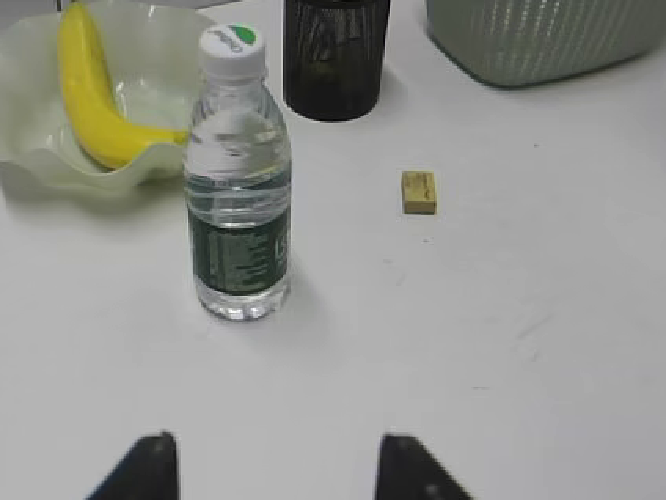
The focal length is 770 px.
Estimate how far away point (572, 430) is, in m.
0.41
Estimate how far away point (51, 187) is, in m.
0.54
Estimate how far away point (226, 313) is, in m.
0.45
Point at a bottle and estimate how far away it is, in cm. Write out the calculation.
Pixel: (239, 187)
Opposite edges: (184, 172), (291, 172)
Size in the image = 291 - 184 = 107 px
Physical size ~ 5.4 cm
Distance from the camera = focal length * physical size / size in the image = 770 * 5.4 / 107 = 38.9 cm
